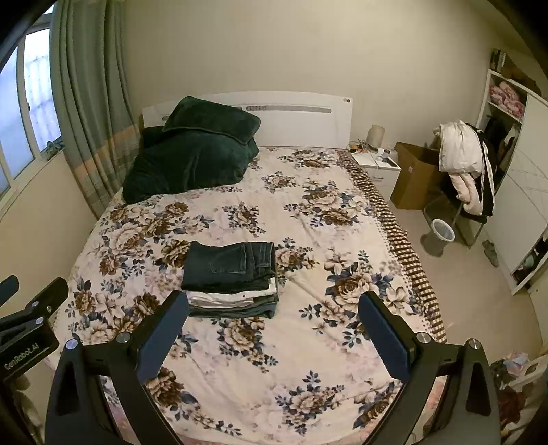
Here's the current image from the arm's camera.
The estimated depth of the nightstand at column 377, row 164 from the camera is 64.2 inches.
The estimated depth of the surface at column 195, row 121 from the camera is 51.3 inches.
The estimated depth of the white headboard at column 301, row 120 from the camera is 62.0 inches.
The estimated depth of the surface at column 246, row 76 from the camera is 53.0 inches.
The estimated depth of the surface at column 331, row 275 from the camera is 32.1 inches.
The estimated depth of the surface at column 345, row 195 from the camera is 47.4 inches.
